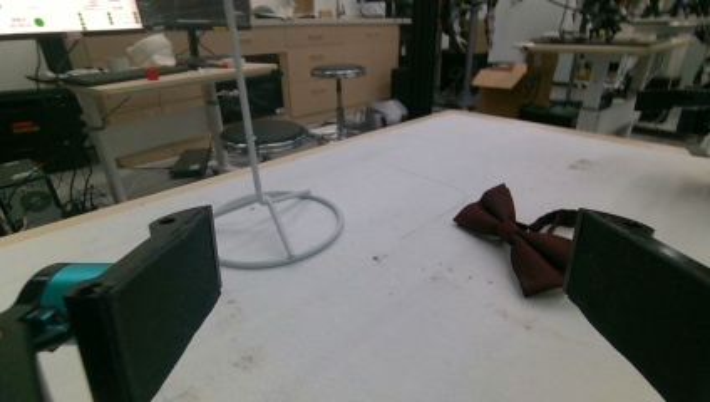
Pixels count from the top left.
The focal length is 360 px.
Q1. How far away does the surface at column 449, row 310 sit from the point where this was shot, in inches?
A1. 9.5

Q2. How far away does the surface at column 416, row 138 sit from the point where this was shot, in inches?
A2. 23.6

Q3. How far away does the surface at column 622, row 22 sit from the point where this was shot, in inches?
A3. 69.2

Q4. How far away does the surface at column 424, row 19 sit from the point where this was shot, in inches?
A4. 83.6

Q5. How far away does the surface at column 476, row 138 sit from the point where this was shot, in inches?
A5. 23.4

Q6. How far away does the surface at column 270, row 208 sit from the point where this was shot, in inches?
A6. 12.8

